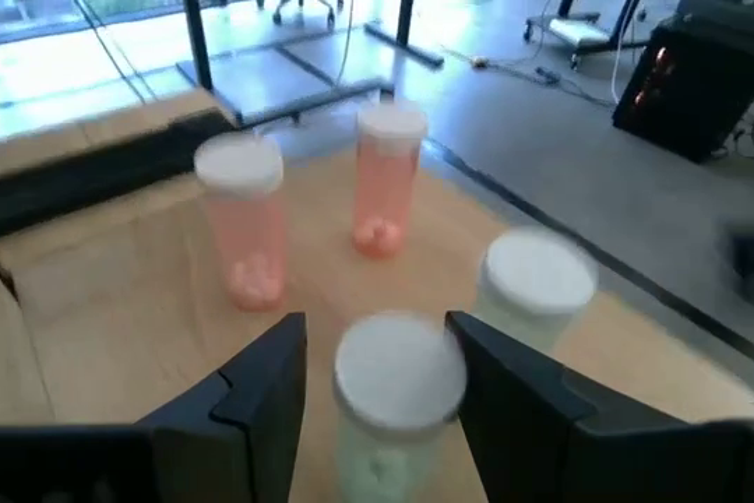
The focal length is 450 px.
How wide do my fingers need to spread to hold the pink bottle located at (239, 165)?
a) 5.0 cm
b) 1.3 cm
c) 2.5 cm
c
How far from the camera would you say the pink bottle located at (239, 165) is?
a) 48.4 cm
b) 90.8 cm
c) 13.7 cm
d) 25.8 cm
c
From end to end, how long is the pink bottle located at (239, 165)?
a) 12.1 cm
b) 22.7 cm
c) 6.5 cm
c
